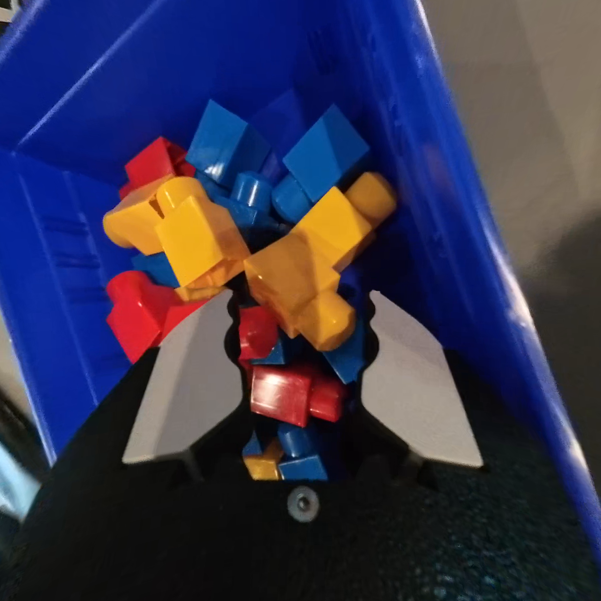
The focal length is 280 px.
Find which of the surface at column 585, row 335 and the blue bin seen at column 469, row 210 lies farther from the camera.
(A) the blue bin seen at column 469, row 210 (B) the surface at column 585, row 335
B
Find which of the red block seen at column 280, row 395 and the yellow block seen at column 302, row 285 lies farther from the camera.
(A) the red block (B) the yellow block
A
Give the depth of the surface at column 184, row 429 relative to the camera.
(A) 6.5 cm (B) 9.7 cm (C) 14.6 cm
A
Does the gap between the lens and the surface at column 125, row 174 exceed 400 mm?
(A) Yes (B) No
B
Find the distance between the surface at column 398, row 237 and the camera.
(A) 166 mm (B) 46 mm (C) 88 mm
A
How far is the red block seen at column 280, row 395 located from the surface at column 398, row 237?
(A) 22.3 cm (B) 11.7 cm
B
